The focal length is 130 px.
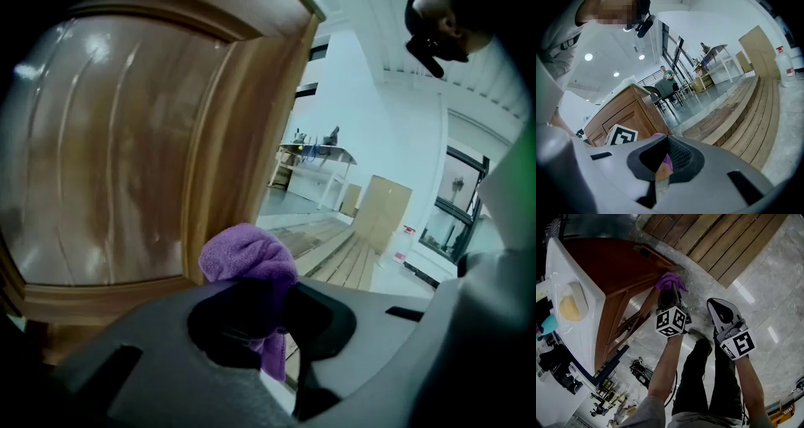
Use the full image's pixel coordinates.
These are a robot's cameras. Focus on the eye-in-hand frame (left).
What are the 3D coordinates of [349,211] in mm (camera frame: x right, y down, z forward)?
(1264, -6, 1739)

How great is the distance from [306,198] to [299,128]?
1.85 meters

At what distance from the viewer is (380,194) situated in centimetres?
143.1

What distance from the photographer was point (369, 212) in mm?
1548

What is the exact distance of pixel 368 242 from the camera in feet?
4.93

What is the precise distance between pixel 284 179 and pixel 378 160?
5.298 ft

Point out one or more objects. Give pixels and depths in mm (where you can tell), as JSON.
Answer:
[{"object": "purple cloth", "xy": [247, 253], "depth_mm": 94}, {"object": "wooden cabinet door", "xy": [101, 151]}]

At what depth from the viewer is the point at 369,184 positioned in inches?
60.48

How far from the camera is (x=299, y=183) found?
223.8cm

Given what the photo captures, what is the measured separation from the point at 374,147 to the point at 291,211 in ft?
5.80

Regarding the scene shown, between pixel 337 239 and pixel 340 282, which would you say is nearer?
pixel 340 282

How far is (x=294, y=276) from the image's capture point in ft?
0.27

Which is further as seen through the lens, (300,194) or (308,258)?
(300,194)

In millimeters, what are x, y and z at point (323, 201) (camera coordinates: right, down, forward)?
(664, -115, 1434)

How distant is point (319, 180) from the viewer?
196.7 cm

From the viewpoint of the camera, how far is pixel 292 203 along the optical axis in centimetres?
135.8

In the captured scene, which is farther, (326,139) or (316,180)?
(316,180)

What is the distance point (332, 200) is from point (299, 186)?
69.1cm
